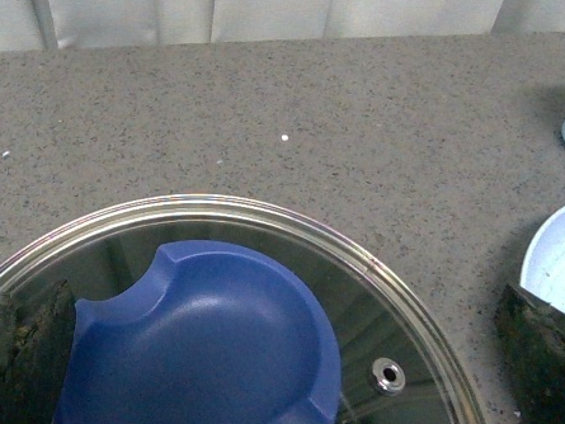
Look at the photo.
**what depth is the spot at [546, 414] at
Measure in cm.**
Close to 8.9 centimeters.

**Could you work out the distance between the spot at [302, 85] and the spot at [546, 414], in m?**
~0.337 meters

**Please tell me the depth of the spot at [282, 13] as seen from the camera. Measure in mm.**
415 millimeters from the camera.

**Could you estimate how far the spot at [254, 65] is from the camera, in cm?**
Maybe 40.7 centimeters.

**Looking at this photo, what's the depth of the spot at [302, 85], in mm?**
Roughly 397 millimeters from the viewpoint.

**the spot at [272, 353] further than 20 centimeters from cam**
No

